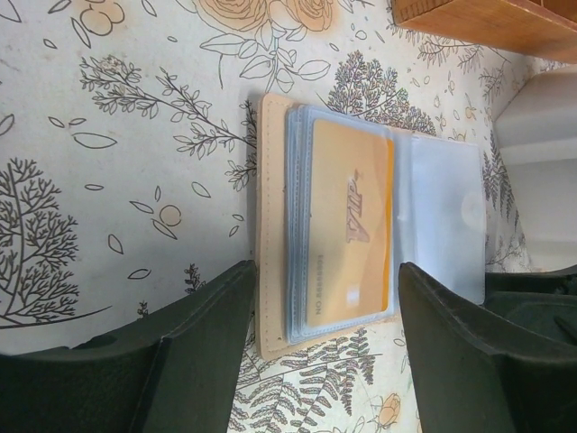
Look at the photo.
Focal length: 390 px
Prompt: In this image, how far are the gripper's fingertips from the gold card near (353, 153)?
Response: Estimated at 2.2 inches.

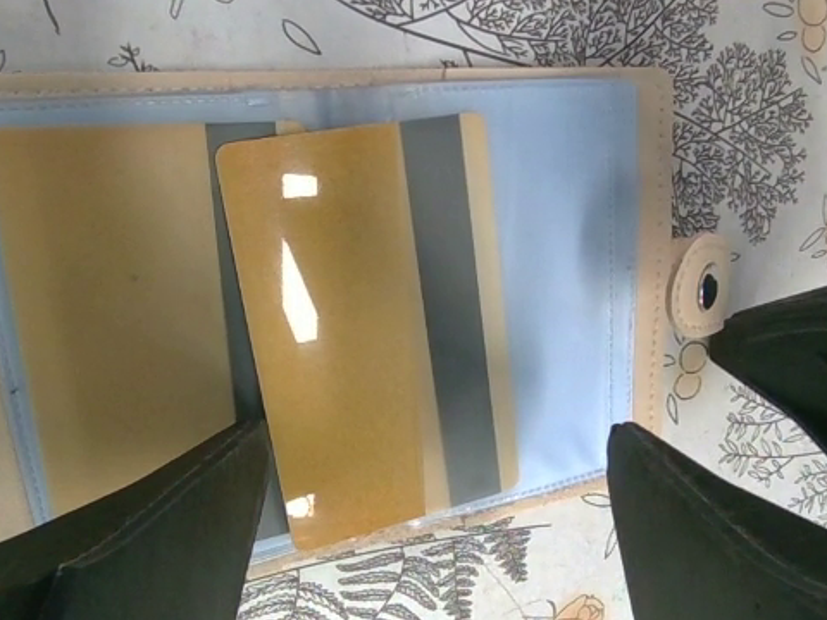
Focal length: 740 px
Prompt: In this image, how far are the gripper's fingertips from the gold card near (362, 223)?
Response: Estimated at 1.8 inches.

